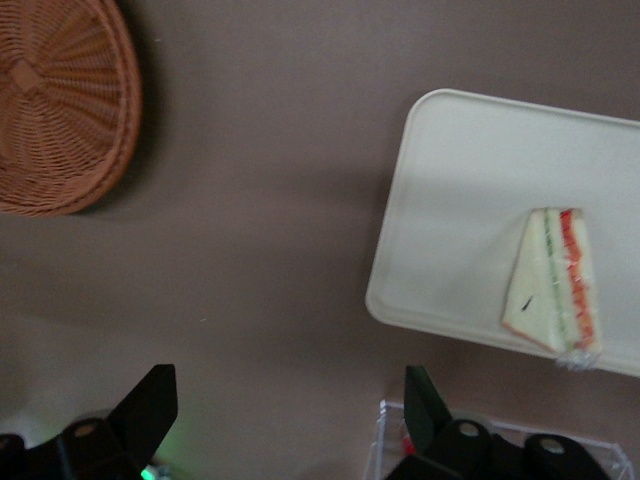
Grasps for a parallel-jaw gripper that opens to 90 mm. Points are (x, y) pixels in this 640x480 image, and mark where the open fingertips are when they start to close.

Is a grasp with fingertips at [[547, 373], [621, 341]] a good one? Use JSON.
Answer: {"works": false, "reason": "slips"}

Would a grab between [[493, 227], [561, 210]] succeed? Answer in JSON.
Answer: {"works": false, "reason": "misses"}

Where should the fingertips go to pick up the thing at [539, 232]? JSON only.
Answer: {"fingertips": [[532, 348], [607, 316]]}

